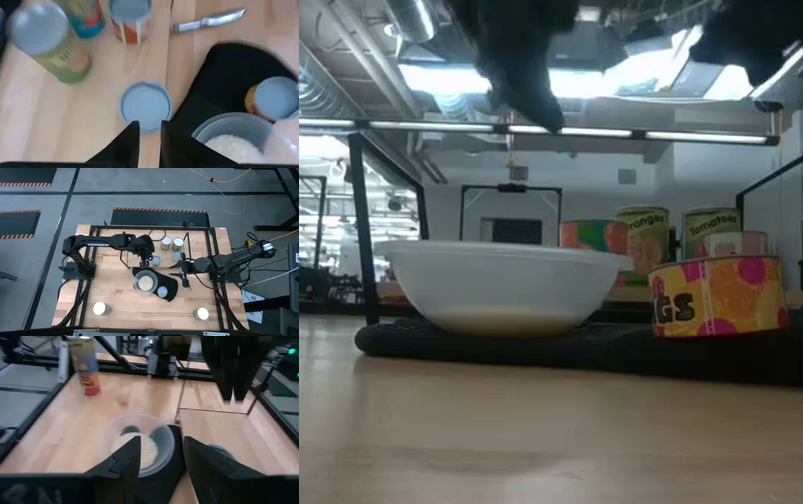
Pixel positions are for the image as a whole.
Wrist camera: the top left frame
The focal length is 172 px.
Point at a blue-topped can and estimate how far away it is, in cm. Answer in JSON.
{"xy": [144, 106], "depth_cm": 26.1}
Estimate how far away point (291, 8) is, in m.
0.34
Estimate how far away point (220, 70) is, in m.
0.29
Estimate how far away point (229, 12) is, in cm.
34.0
